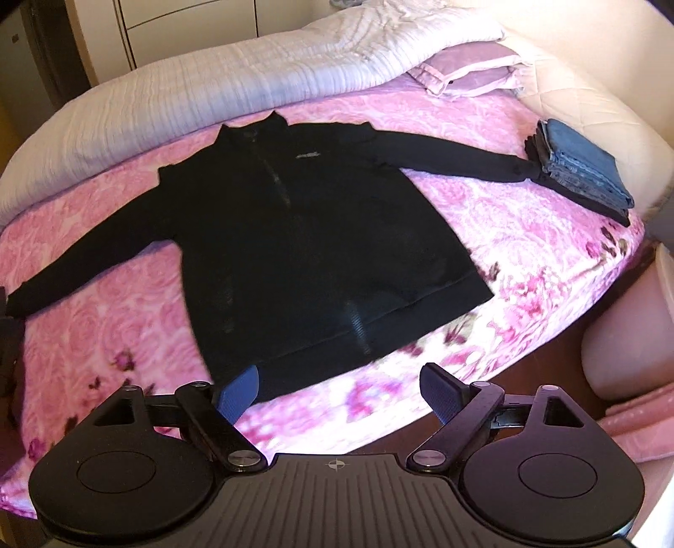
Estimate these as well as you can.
How far does the camera sit from the surface at (342, 417)?
(1) 4.4 centimeters
(2) 9.0 centimeters
(3) 18.4 centimeters
(4) 37.8 centimeters
Answer: 4
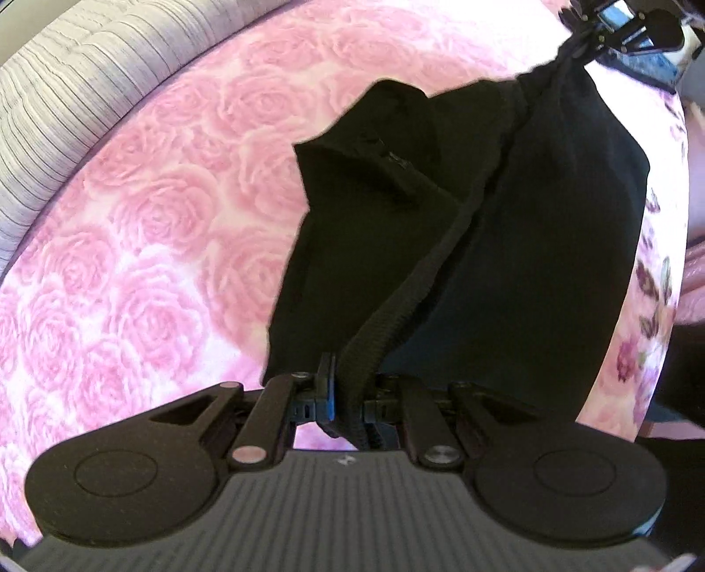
How far does the camera sit from the surface at (162, 312)?
(1) 28.9 centimeters
(2) 13.9 centimeters
(3) 3.2 centimeters
(4) 6.7 centimeters
Answer: 1
